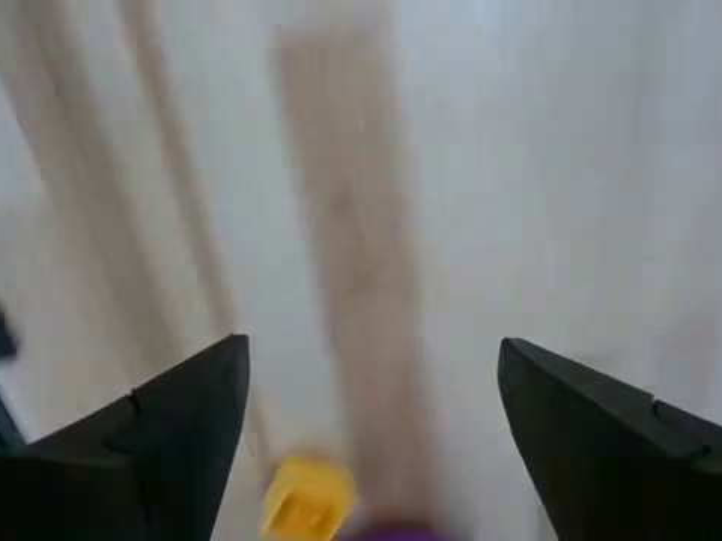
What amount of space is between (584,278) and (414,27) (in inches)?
4.83

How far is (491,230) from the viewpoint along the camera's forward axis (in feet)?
0.641

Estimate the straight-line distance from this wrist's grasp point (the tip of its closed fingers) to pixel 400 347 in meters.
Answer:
0.106

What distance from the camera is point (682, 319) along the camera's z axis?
0.226 metres

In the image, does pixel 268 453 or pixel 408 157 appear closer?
pixel 408 157

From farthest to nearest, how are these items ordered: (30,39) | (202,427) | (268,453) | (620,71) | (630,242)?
(268,453)
(630,242)
(620,71)
(30,39)
(202,427)

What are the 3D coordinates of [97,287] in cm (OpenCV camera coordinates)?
(-10.3, 0.7, 18.3)

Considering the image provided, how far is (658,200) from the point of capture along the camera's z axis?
200 mm

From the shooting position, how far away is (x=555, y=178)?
190 millimetres

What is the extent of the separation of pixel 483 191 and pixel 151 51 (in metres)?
0.126

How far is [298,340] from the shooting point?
0.672ft

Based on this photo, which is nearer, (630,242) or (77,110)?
(77,110)

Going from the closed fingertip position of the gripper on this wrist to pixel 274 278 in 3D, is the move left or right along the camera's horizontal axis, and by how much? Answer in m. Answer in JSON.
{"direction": "left", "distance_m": 0.038}

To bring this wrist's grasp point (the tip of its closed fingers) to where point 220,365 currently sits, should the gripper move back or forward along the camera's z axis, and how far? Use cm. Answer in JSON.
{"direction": "back", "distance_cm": 2.4}

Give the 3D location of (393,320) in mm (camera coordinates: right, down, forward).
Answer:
(13, 21, 207)

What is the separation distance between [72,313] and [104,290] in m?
0.017

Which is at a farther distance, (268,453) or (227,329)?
(268,453)

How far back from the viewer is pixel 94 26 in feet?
0.485

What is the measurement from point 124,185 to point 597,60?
172mm

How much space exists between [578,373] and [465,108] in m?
0.115

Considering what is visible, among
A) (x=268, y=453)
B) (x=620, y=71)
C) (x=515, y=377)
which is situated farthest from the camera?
(x=268, y=453)

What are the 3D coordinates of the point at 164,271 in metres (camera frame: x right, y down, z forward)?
(-0.076, 0.000, 0.185)

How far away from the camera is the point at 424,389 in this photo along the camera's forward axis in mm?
224

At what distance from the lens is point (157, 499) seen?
0.204ft

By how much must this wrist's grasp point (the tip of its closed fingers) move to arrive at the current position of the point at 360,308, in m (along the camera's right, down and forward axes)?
(-0.004, -0.003, 0.093)

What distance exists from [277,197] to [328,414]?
10.4cm

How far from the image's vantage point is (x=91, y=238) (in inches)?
6.90
